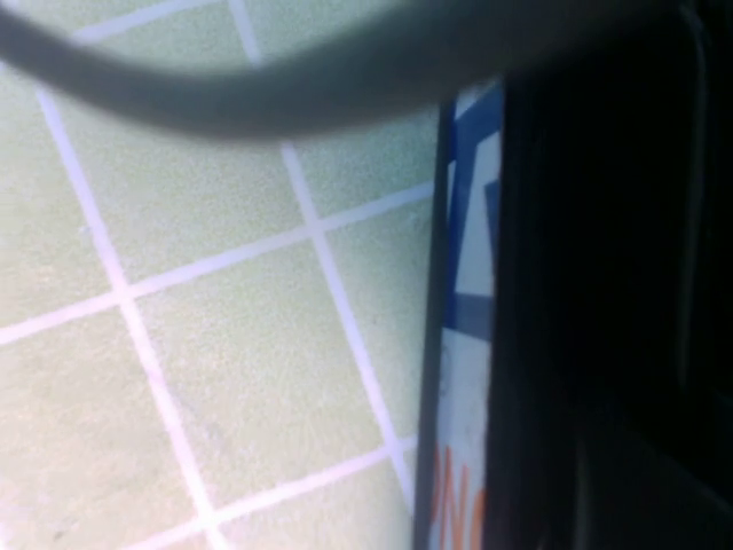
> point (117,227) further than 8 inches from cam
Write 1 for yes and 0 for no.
0
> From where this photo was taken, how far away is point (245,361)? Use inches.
~5.5 inches
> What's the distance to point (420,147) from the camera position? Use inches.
~5.5 inches
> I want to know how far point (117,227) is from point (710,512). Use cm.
~11.0 centimetres
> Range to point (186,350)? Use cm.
~13.8 centimetres
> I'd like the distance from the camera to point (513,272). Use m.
~0.117 metres
